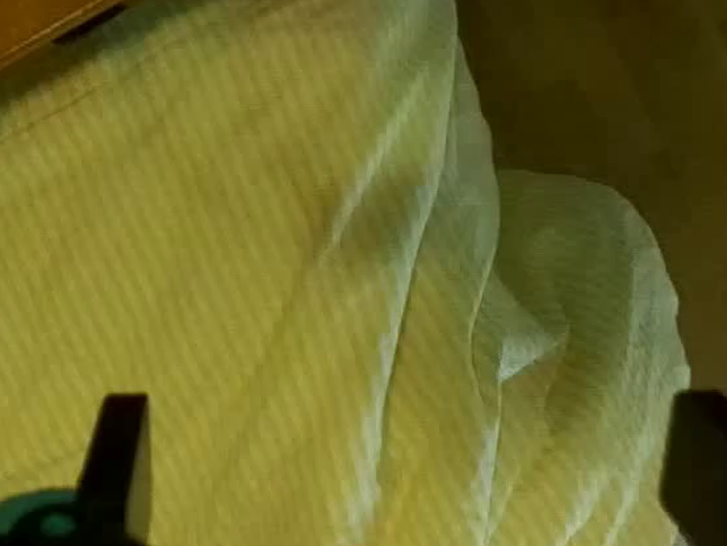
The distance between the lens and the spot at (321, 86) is 0.439 metres.
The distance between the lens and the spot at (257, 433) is 0.437 metres.
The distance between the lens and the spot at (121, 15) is 0.441 metres.
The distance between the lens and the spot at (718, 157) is 1.267 metres.
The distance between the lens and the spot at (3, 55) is 0.342 metres.
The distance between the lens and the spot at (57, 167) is 0.435 metres.
